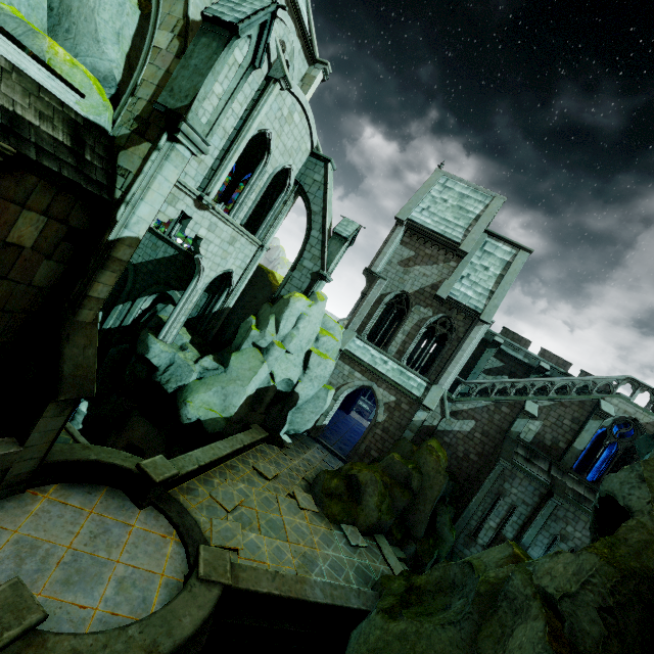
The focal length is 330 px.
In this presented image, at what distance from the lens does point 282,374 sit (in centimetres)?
1792

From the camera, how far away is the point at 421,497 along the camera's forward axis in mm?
17250

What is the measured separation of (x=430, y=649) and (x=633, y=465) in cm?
619

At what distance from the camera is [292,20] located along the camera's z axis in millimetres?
17719

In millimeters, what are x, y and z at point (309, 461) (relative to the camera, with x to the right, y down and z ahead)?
(-1027, 7718, 18781)

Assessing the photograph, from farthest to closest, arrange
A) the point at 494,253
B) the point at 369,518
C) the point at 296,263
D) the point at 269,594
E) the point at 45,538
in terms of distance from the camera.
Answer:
the point at 494,253, the point at 296,263, the point at 369,518, the point at 269,594, the point at 45,538

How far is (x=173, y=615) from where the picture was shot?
675cm

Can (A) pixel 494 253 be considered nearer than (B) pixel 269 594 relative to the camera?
No

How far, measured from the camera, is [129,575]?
7828 millimetres

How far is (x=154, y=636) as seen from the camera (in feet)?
20.5

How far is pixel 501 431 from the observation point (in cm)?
2070

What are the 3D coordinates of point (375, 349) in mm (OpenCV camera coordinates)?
(3342, 1583, 22516)

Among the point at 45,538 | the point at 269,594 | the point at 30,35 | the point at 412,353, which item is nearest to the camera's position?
the point at 30,35

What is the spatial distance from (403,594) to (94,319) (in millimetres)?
11282

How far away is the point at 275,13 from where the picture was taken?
744 centimetres

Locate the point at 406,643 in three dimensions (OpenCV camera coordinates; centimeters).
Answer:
(189, 753, 779)

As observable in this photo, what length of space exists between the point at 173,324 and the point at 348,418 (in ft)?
65.5

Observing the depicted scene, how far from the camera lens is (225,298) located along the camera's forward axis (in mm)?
19984

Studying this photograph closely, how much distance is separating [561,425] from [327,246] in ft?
58.4

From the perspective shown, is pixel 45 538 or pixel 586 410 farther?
pixel 586 410

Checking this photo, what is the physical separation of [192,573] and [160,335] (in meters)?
12.2

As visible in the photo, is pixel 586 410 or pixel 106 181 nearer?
pixel 106 181

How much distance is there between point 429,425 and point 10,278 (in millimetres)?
20884
